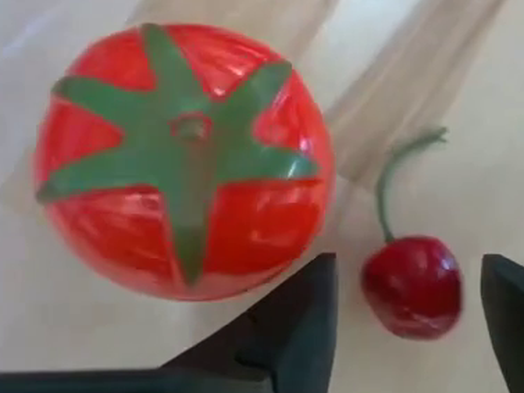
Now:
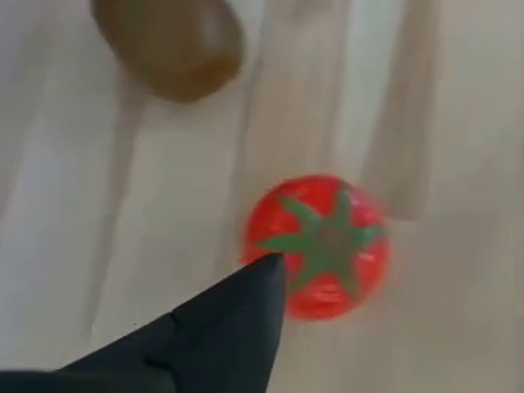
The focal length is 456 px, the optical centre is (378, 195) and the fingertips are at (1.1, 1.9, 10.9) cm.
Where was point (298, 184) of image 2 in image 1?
[196, 29]
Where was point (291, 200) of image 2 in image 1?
[167, 46]
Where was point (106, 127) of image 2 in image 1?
out of view
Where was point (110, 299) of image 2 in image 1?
out of view
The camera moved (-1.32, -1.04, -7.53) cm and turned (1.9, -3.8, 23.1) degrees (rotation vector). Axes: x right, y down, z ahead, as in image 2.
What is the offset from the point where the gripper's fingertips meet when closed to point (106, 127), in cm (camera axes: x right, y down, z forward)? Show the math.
In image 1: out of view, so can't triangulate
Depth by eye ≈ 20.6 cm
Right of the camera = (x - centre x) * depth / focal length = (106 - 378) * 20.6 / 456 = -12.3 cm
Down from the camera = (y - centre y) * depth / focal length = (127 - 195) * 20.6 / 456 = -3.1 cm
Offset = (right, down, depth) - fingertips = (-12.3, -3.1, 20.6) - (1.1, 1.9, 10.9) = (-13.4, -5.0, 9.7) cm
Between the fingers? no
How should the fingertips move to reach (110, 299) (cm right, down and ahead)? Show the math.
In image 1: out of view, so can't triangulate
Depth by eye ≈ 18.8 cm
Right of the camera ≈ -11.2 cm
Down from the camera ≈ 4.3 cm
Offset = (right, down, depth) - fingertips = (-11.2, 4.3, 18.8) - (1.1, 1.9, 10.9) = (-12.3, 2.4, 7.9) cm
Between the fingers? no
